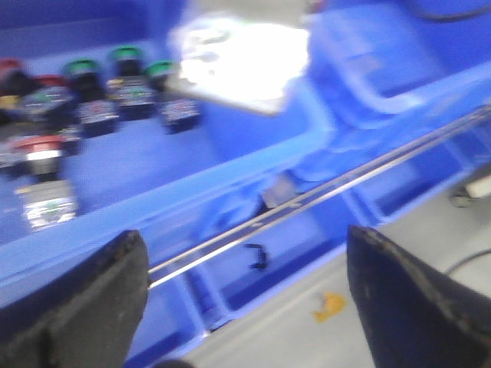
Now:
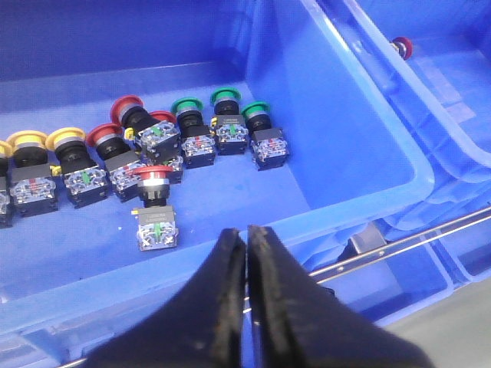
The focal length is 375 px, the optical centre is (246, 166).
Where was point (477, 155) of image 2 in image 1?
[373, 102]
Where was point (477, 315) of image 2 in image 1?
hidden
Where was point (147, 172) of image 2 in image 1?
[31, 145]
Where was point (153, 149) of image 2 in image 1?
[37, 119]
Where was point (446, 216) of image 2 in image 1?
[352, 164]
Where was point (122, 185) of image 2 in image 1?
[3, 162]
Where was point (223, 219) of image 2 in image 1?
[130, 188]
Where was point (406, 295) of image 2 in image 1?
[328, 242]
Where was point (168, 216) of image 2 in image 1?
[60, 192]
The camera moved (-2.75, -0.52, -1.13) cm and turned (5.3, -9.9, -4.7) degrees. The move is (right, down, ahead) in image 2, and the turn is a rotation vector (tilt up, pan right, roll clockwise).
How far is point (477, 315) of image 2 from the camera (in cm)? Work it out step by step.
In image 1: hidden, so can't triangulate
Depth by eye: about 128.3 cm
